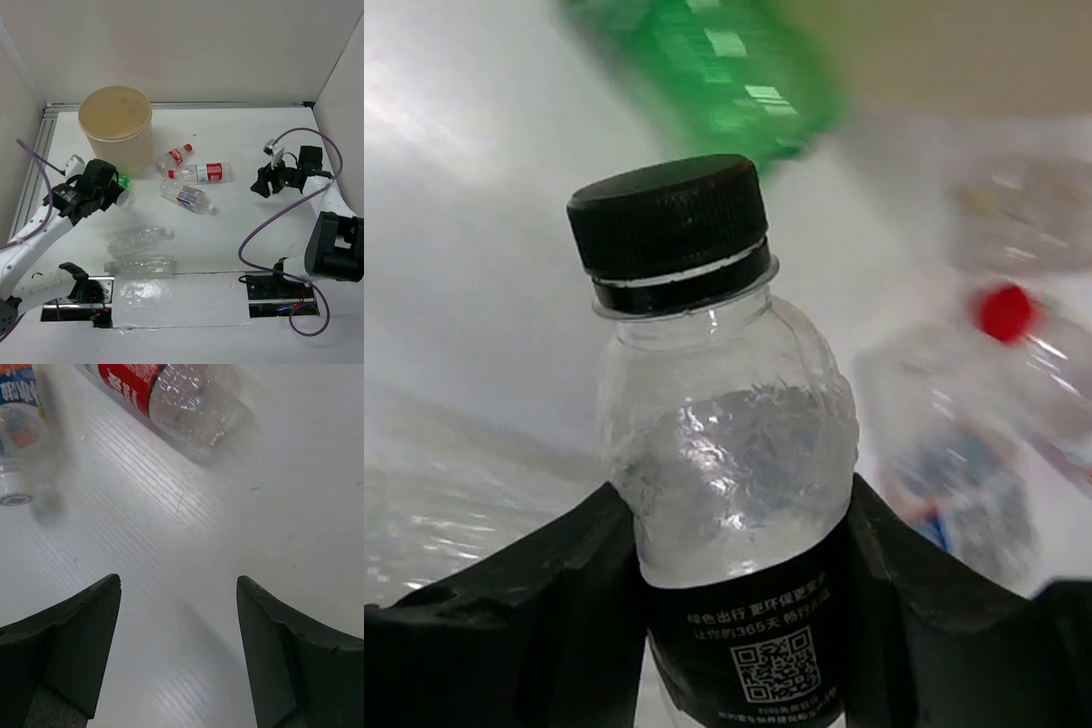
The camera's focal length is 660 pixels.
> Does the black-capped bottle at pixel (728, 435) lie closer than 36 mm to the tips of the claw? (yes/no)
No
